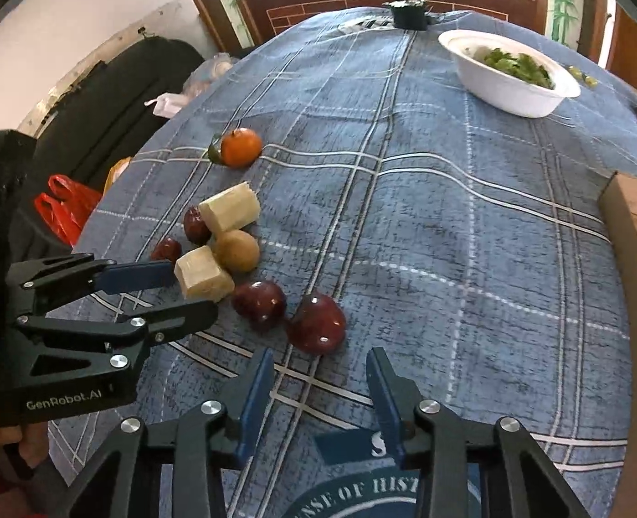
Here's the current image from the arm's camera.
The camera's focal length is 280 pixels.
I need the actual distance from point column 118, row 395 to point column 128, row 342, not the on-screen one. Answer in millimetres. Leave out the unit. 25
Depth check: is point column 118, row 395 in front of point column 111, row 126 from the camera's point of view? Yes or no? yes
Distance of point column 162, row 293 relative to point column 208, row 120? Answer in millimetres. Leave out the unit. 208
